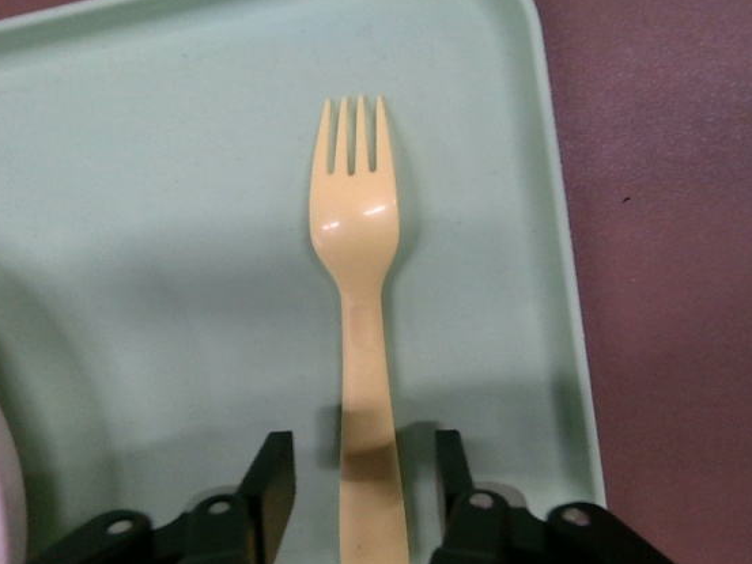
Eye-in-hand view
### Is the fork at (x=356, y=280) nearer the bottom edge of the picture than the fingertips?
No.

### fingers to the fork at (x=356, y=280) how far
Roughly 57 millimeters.

